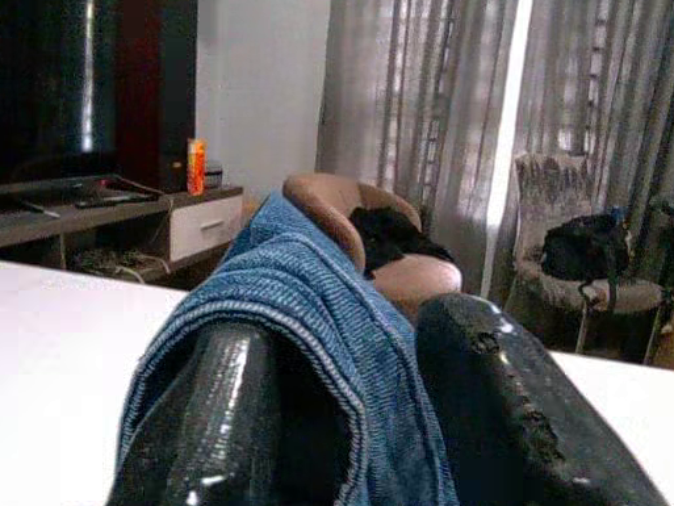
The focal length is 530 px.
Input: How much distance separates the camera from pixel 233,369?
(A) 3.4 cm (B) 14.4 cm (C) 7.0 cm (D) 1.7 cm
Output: (C) 7.0 cm
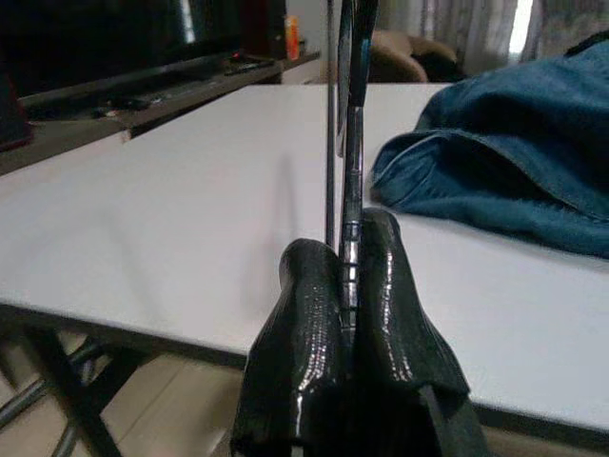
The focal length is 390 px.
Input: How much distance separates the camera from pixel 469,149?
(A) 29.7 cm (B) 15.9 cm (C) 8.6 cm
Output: (A) 29.7 cm
